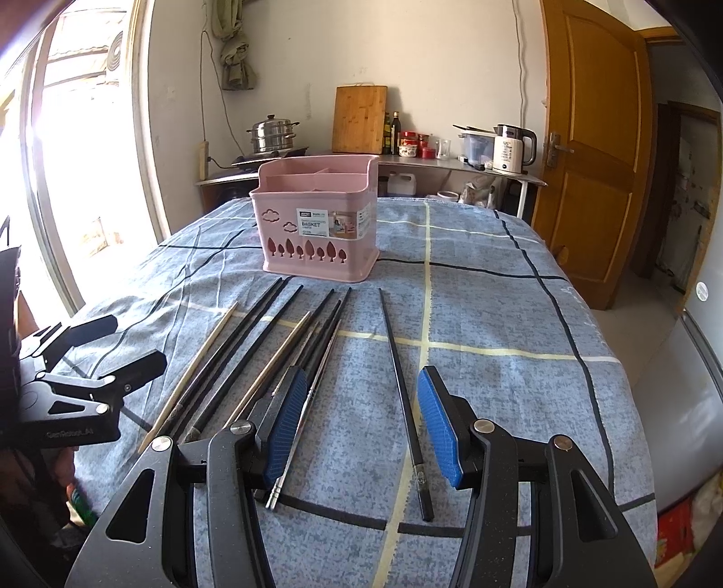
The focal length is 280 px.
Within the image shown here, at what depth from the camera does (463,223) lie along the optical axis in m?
0.501

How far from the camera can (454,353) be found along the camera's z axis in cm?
22.8

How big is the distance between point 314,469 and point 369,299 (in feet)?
0.609

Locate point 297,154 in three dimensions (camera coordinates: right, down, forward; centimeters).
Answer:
(-34.6, -83.0, 136.5)

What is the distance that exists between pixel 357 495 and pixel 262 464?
0.105 metres

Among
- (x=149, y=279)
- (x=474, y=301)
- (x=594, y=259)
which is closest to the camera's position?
(x=474, y=301)

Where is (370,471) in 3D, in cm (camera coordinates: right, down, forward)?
(0.7, 10.4, 15.0)

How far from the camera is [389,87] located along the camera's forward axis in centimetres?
124.9

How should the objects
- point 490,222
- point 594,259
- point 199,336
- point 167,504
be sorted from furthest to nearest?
point 594,259
point 490,222
point 199,336
point 167,504

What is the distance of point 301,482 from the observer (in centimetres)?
14.4

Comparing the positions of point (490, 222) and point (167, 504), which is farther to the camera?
point (490, 222)

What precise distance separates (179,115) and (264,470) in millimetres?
1691

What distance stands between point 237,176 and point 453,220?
1.201m

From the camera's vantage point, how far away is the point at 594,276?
4.099ft

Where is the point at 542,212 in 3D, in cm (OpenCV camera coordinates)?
(93.8, -46.8, 115.4)

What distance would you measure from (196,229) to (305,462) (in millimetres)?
549

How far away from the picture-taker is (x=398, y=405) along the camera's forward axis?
191 mm

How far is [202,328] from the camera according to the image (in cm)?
26.2

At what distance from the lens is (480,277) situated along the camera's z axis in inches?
13.01

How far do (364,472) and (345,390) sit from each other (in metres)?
0.068

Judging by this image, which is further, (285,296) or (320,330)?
(285,296)

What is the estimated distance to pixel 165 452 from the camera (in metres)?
0.057

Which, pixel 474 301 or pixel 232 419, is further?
pixel 474 301
